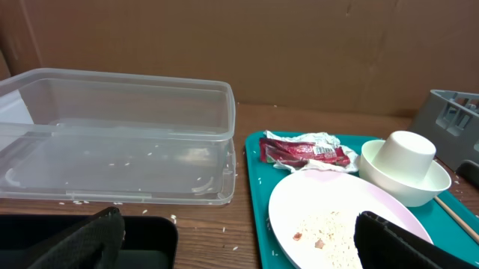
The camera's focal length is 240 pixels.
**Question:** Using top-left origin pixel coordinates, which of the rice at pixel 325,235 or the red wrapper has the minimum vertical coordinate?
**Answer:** the red wrapper

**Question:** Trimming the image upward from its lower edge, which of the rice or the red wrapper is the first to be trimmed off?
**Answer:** the rice

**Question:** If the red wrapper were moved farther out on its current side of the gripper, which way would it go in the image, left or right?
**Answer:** right

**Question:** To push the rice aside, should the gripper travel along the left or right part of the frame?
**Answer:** right

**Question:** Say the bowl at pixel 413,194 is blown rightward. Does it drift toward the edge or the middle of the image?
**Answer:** the edge

